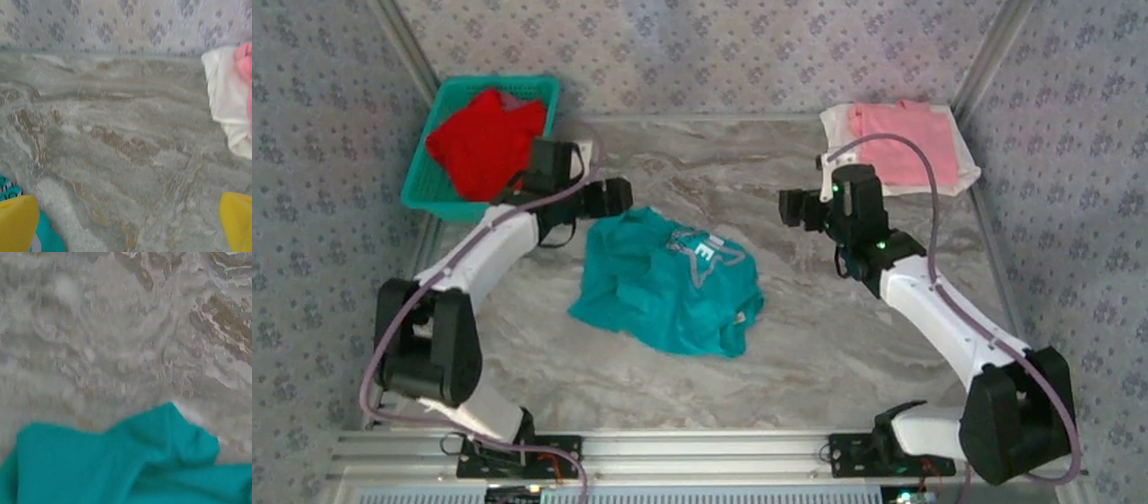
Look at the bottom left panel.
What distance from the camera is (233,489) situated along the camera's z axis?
9.26 inches

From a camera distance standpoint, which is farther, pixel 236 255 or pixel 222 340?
pixel 236 255

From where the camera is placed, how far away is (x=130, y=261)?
28.6cm

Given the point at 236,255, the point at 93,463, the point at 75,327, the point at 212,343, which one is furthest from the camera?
the point at 236,255

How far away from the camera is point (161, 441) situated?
0.238m

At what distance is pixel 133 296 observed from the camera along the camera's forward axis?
0.909 feet

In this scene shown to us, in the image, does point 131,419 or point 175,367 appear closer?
point 131,419

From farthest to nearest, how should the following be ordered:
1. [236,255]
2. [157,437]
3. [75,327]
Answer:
[236,255]
[75,327]
[157,437]

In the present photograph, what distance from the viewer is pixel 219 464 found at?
0.246 meters

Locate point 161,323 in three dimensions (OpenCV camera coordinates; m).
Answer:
(0.026, -0.038, 0.275)

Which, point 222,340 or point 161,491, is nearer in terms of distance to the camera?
point 161,491

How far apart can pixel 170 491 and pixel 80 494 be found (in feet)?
0.178

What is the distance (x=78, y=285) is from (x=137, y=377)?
0.239 ft

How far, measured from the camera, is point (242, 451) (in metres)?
0.257

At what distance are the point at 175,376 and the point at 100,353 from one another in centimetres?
5.2

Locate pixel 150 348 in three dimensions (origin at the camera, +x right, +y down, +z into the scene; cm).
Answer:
(1.7, -2.0, 26.7)

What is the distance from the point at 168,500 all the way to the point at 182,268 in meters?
0.173

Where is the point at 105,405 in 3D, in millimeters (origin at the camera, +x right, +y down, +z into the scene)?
(-12, 18, 246)

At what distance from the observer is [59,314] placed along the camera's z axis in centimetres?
26.0

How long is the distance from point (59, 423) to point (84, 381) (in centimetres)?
3.1

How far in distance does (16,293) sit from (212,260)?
0.488 feet

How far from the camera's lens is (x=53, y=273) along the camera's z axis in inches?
10.57

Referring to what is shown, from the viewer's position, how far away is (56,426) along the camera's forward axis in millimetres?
224
